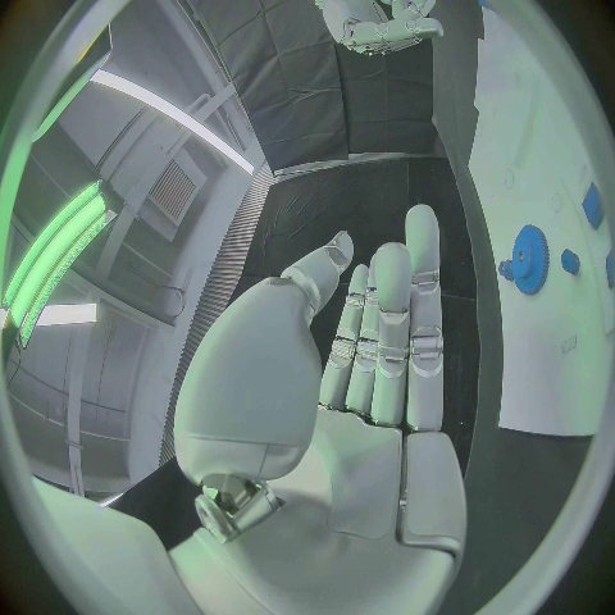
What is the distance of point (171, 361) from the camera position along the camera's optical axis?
1.222 metres

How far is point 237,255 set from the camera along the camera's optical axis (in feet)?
3.901

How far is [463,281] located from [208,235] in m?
2.004

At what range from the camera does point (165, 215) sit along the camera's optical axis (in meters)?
1.261

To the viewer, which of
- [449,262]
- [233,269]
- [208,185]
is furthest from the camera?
[208,185]

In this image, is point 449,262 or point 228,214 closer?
point 449,262

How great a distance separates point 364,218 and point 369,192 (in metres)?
0.170

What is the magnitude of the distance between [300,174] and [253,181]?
2.010 feet

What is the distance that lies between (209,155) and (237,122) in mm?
625

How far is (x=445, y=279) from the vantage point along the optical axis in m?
0.641

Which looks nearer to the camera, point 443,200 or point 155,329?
point 443,200

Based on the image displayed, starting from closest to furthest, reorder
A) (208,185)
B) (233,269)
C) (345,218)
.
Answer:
1. (345,218)
2. (233,269)
3. (208,185)

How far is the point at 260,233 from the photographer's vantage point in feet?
3.592

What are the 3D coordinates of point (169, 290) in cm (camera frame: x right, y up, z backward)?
(-142.1, 14.7, -140.0)

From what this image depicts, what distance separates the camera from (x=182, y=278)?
1.480 meters

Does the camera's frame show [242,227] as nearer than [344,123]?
No

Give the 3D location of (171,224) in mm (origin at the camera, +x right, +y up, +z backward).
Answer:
(-1411, 675, -1335)

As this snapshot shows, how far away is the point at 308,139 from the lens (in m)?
0.935

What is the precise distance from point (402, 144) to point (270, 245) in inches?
40.66

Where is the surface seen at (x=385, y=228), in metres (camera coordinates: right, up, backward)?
(0.374, 0.323, -0.794)

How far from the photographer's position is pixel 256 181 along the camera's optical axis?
1430 mm

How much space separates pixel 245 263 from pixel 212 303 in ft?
1.325

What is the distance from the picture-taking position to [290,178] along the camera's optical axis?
1.187m
